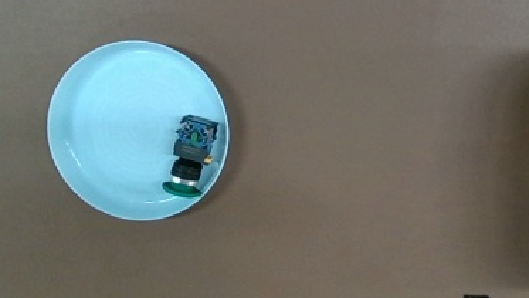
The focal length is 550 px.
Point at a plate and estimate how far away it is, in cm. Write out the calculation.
Pixel: (121, 101)
Edges: (47, 130), (229, 130)
Size in pixels = 229 − 47 = 182 px
True size ≈ 18.5 cm
Depth = focal length × true size / size in pixels = 550 × 18.5 / 182 = 55.9 cm
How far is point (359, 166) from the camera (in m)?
0.573
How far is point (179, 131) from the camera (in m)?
0.545
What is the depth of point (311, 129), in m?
0.569
